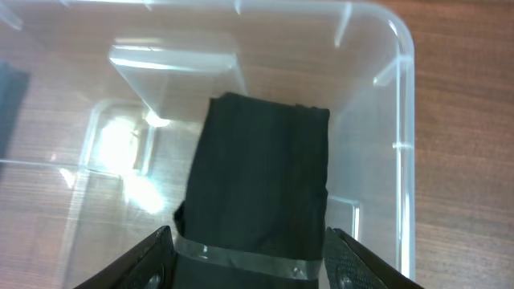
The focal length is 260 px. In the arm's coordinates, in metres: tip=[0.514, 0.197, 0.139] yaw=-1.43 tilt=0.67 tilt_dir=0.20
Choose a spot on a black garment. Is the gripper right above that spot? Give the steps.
Black garment: at (252, 209)
Going straight down, the gripper lands at: (260, 223)
Error right in the image ≈ -0.006 m
Error up in the image ≈ 0.010 m
Image right, in the arm's axes = (cos(yaw), sin(yaw)) = (cos(-1.43), sin(-1.43)) = (0.140, -0.990)
Image up, in the arm's axes = (-sin(yaw), cos(yaw)) = (0.990, 0.140)
Move = error right × image right + error up × image up = -0.006 × (0.140, -0.990) + 0.010 × (0.990, 0.140) = (0.009, 0.007) m
Goal = tip + move = (0.514, 0.197) + (0.009, 0.007) = (0.523, 0.204) m
Length of the move = √(0.009² + 0.007²) = 0.011 m
Lined up (within 0.02 m)? 0.011 < 0.02, so yes
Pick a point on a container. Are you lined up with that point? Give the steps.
Container: at (125, 61)
Going straight down, the gripper lands at: (260, 223)
Error right in the image ≈ -0.093 m
Error up in the image ≈ 0.110 m
Image right, in the arm's axes = (cos(yaw), sin(yaw)) = (cos(-1.43), sin(-1.43)) = (0.140, -0.990)
Image up, in the arm's axes = (-sin(yaw), cos(yaw)) = (0.990, 0.140)
Move = error right × image right + error up × image up = -0.093 × (0.140, -0.990) + 0.110 × (0.990, 0.140) = (0.096, 0.107) m
Goal = tip + move = (0.514, 0.197) + (0.096, 0.107) = (0.610, 0.304) m
Length of the move = √(0.096² + 0.107²) = 0.144 m
Lined up (within 0.02 m)? 0.144 ≥ 0.02, so no
